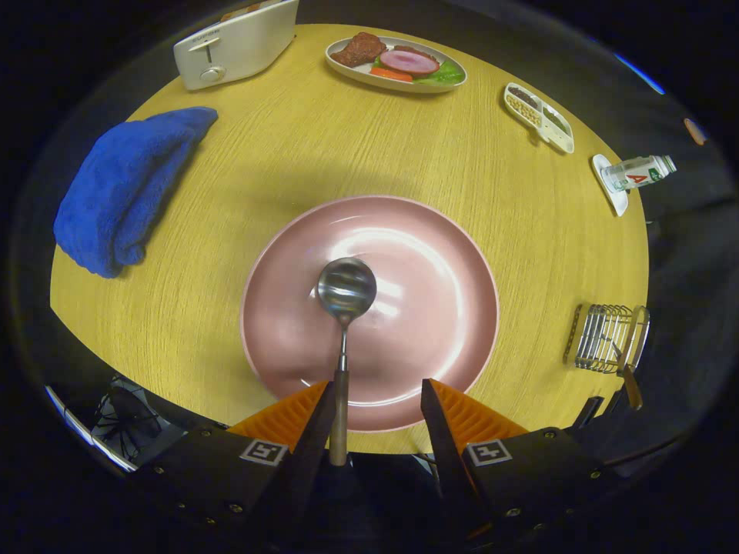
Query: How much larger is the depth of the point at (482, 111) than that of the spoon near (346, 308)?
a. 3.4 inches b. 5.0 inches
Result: a
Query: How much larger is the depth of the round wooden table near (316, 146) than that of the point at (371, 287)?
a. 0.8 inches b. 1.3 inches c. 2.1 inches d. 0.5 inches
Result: b
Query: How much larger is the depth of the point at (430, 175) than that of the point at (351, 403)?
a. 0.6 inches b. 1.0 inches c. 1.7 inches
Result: c
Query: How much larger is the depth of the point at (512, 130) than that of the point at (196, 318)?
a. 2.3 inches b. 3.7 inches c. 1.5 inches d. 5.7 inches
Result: b
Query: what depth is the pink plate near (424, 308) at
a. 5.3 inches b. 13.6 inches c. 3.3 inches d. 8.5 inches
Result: d
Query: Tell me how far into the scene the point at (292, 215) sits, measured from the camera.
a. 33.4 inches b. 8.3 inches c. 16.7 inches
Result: b
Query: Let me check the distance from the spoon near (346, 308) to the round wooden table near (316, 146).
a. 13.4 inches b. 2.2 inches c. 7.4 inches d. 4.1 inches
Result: c
